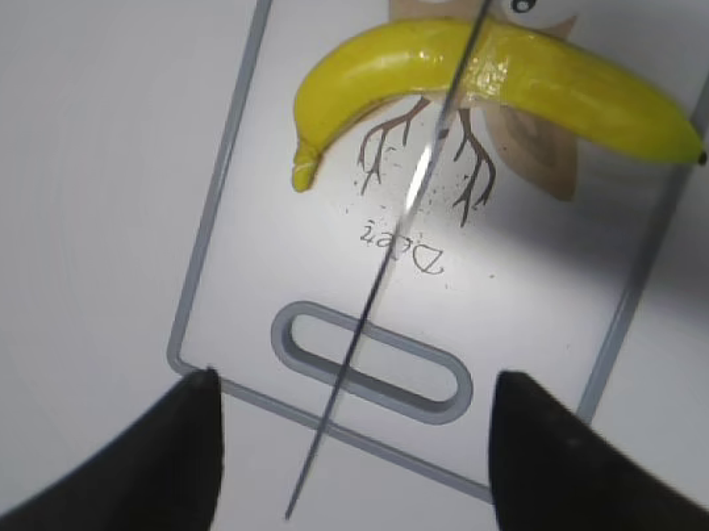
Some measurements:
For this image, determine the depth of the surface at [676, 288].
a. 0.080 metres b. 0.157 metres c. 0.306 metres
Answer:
c. 0.306 metres
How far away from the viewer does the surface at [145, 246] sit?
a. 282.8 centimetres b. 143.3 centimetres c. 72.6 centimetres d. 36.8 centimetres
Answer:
d. 36.8 centimetres
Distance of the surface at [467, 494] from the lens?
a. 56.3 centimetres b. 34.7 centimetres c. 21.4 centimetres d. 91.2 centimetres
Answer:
b. 34.7 centimetres
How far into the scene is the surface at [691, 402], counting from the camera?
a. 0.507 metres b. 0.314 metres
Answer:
b. 0.314 metres
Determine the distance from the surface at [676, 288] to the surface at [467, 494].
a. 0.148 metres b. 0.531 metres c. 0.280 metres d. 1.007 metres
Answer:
a. 0.148 metres
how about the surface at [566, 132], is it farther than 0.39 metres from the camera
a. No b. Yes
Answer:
a. No
